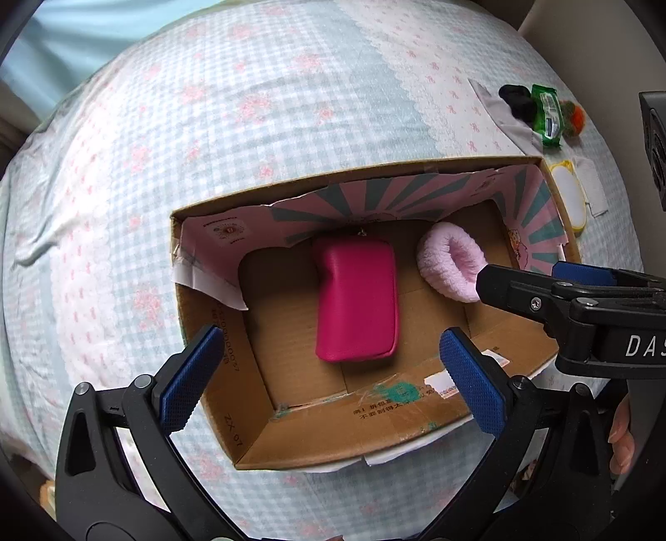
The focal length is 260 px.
### Which of the spot at pixel 464,168 and the spot at pixel 460,429 is the camera farther from?
the spot at pixel 460,429

### What's the depth to the spot at pixel 342,474? Measure in inches.
7.7 in, roughly.

### Depth of the spot at pixel 270,58 minus depth of the spot at pixel 315,179? Measure in inches.
5.2 in behind.

